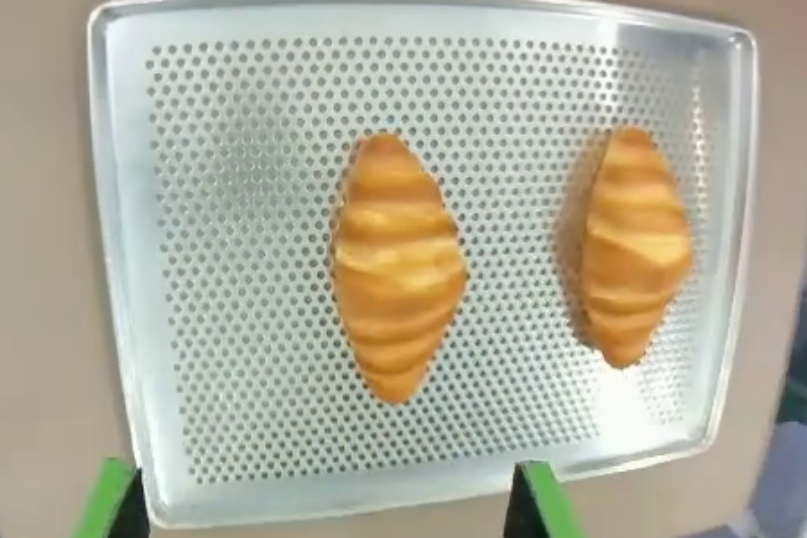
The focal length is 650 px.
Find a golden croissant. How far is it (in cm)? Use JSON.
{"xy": [400, 268], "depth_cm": 31.4}
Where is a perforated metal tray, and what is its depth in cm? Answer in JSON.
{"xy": [232, 99], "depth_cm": 32.5}
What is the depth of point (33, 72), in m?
0.307
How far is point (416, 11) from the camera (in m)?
0.322
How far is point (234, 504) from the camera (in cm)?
39.0
